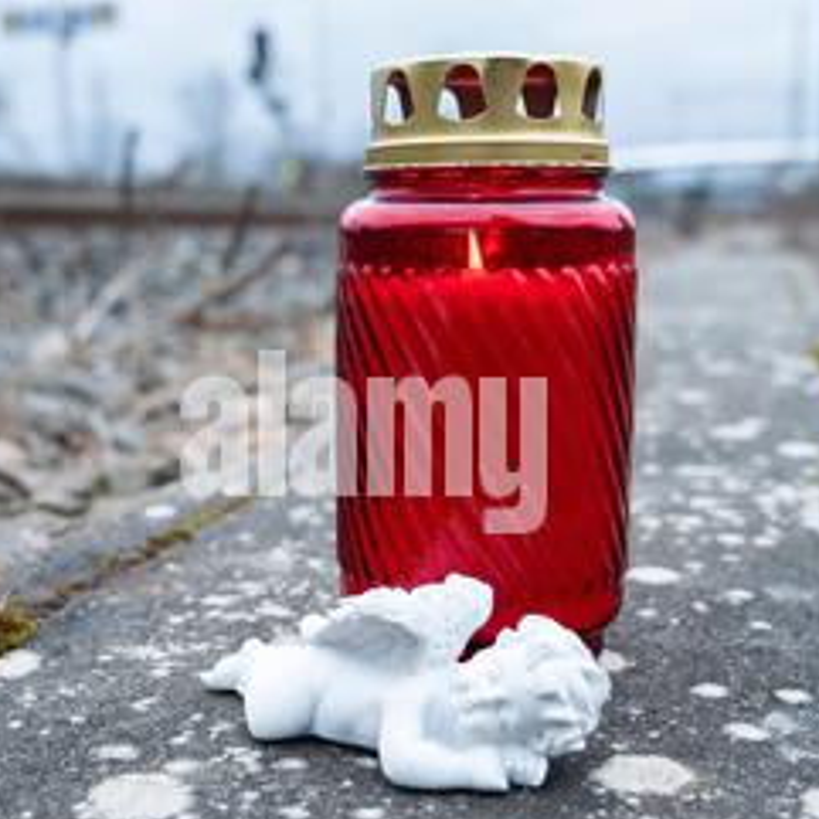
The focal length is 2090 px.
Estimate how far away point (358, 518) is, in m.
0.50
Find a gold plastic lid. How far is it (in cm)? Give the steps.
Position in the image: (487, 113)
Edge pixels: (375, 113), (603, 113)
Size in pixels = 603 - 375 = 228 px
Actual size ~ 5.1 cm
Distance = focal length * actual size / size in pixels = 2090 * 5.1 / 228 = 46.8 cm
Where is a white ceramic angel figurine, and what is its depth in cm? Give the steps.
Position in the image: (426, 688)
Edge pixels: (208, 671), (603, 701)
Size in pixels = sqrt((603 - 208)**2 + (701 - 671)**2) = 396 px
Actual size ~ 8.5 cm
Distance = focal length * actual size / size in pixels = 2090 * 8.5 / 396 = 44.9 cm
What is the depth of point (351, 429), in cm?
50.4
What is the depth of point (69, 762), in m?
0.46
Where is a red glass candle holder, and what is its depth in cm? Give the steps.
Position in the image: (487, 351)
Edge pixels: (487, 66), (487, 637)
Size in pixels = 637 - 66 = 571 px
Actual size ~ 13.2 cm
Distance = focal length * actual size / size in pixels = 2090 * 13.2 / 571 = 48.3 cm
